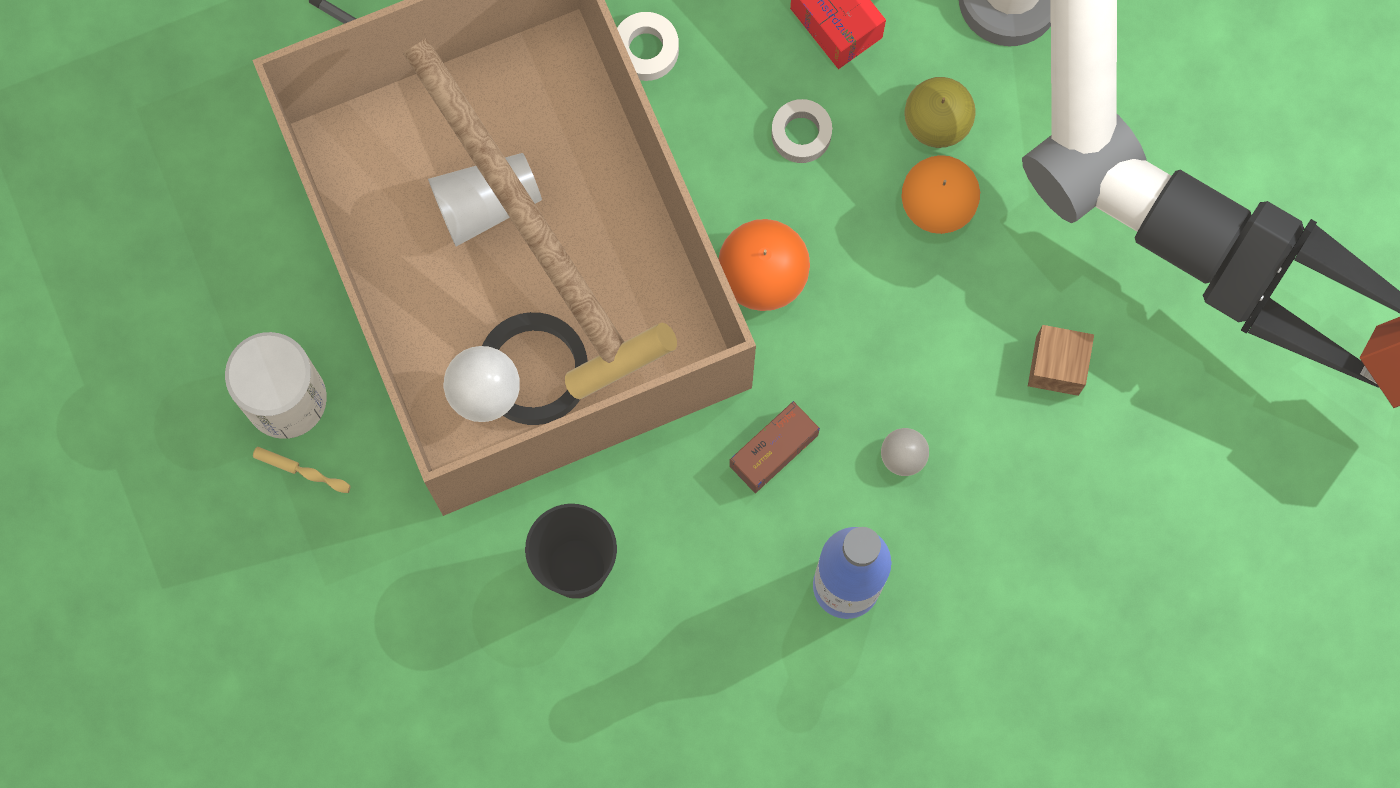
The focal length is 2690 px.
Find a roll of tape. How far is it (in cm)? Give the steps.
Position in the image: (660, 31)
Edges: (639, 13), (665, 74)
Apparent size = √((665 − 639)² + (74 − 13)²) = 66 px
True size ≈ 6.2 cm
Depth = focal length × true size ÷ apparent size = 2690 × 6.2 ÷ 66 = 252.7 cm
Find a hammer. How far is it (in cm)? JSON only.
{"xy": [540, 238], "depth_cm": 232.5}
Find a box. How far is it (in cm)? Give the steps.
Position in the image: (774, 447)
Edges: (741, 477), (808, 416)
Apparent size = √((808 − 741)² + (477 − 416)²) = 91 px
True size ≈ 8.1 cm
Depth = focal length × true size ÷ apparent size = 2690 × 8.1 ÷ 91 = 239.4 cm
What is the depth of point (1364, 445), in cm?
241.5
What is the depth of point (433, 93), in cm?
230.4
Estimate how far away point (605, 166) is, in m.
2.465
